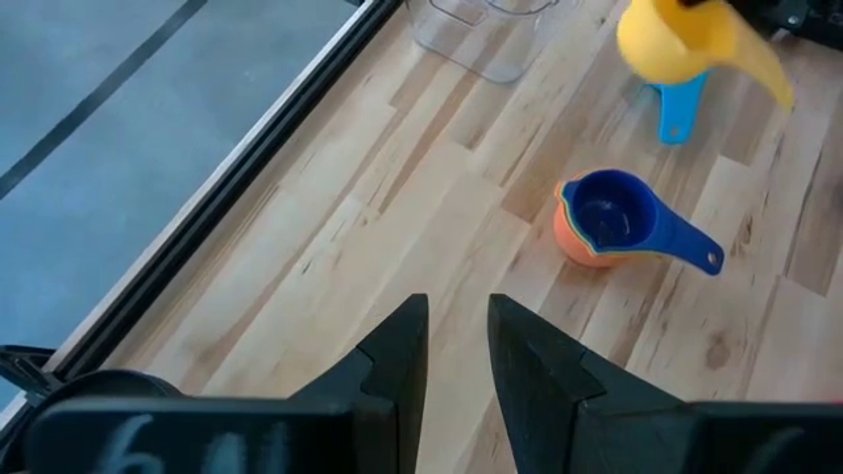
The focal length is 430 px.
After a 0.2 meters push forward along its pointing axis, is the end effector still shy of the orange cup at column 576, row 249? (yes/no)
Yes

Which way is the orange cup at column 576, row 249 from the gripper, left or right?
right

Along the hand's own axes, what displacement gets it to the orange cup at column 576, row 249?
Right: 0.126 meters, then down: 0.083 meters, then forward: 0.264 meters

